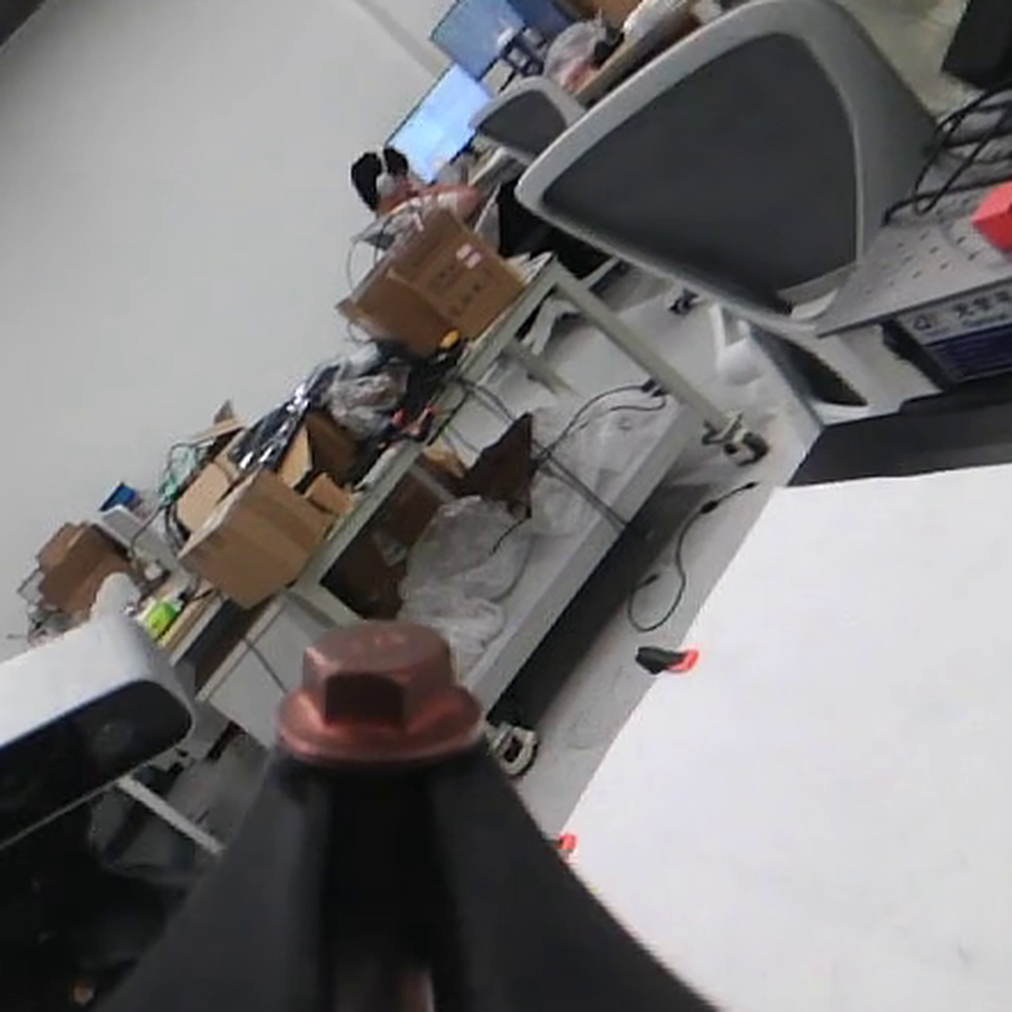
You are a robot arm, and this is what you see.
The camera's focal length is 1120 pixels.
the copper-coloured bolt @ 382,698 compared to the box @ 253,547, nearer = The copper-coloured bolt
breadth of the box @ 253,547 = 8.3 in
